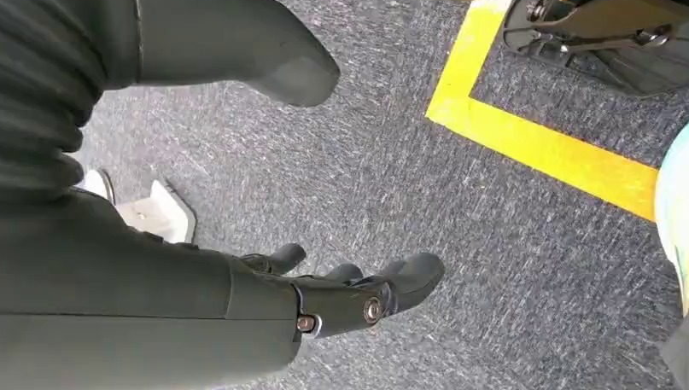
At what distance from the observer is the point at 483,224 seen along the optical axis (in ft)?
1.955

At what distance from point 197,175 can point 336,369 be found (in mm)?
680

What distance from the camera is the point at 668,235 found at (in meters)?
0.429

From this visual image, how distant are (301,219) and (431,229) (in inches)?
12.69

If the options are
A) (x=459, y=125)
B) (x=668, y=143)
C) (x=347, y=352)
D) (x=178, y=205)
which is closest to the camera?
(x=668, y=143)

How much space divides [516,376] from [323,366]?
45.3 centimetres

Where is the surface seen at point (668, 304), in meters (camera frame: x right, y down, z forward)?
(0.407, 0.138, 0.463)

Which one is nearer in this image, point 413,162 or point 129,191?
point 413,162

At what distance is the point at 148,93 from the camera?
1238 mm

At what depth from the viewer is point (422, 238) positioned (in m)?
0.668

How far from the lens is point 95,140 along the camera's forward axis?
1.589 m

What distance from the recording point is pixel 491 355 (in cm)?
61.6

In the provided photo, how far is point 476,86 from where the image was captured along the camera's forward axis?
57.6 cm

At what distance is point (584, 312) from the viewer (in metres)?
0.522

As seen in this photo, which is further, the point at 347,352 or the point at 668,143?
the point at 347,352

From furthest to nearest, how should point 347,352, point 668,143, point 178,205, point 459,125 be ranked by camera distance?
1. point 178,205
2. point 347,352
3. point 459,125
4. point 668,143

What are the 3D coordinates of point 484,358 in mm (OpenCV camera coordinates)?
(237, 278, 625)

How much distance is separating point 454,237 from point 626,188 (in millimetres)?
248

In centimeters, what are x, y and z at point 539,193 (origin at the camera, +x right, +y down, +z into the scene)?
(28.4, -0.3, 53.9)

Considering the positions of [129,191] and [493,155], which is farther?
[129,191]

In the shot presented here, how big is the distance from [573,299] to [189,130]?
1.038m

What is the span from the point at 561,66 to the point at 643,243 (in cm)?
25.3

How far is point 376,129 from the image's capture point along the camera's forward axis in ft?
2.300
